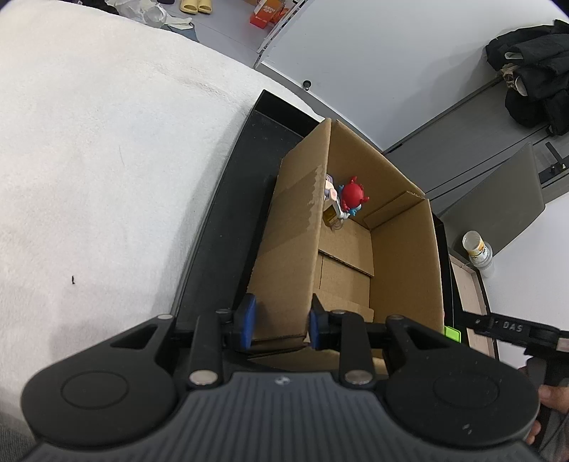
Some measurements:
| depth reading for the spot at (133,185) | 197 mm |
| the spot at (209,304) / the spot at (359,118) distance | 1472 mm |
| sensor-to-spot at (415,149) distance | 1320 mm |
